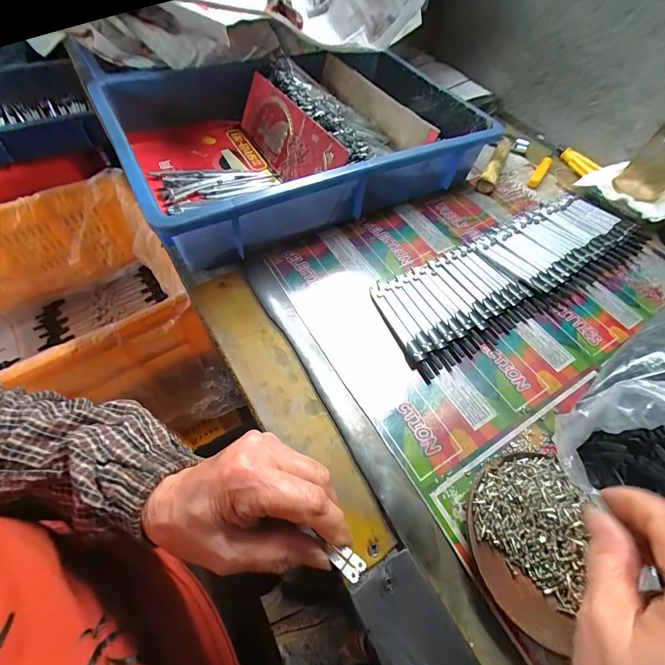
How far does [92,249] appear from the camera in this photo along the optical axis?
27.40 inches

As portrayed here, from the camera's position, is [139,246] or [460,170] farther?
[139,246]

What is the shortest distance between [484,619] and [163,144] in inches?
23.70

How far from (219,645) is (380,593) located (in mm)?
180

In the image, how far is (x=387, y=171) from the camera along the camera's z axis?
0.361 m

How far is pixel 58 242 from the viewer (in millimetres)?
624

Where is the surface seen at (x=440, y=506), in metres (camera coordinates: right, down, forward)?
(0.080, 0.130, 0.244)

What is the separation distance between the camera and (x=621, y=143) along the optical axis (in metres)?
0.472

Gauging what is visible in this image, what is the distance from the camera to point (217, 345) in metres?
0.307

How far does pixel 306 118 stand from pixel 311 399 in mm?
325

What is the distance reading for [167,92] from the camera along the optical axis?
449 mm

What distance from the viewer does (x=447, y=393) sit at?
0.297m

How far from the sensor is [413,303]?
34.2cm

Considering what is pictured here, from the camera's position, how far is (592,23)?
0.447m

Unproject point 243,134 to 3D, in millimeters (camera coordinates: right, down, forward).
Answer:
(-131, -293, 484)

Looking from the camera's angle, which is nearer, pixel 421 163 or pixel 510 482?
pixel 510 482

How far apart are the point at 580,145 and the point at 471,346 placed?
43.3cm

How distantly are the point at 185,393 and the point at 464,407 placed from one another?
0.514 meters

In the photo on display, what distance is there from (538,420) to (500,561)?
12.4 centimetres

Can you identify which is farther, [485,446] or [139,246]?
[139,246]

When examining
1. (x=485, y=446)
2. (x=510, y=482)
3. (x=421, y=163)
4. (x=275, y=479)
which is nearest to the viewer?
(x=275, y=479)

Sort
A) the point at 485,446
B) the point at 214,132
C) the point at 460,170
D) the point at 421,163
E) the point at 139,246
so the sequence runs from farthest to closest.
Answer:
the point at 139,246
the point at 214,132
the point at 460,170
the point at 421,163
the point at 485,446

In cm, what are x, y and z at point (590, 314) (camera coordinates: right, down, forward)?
(28.4, -2.0, 35.9)
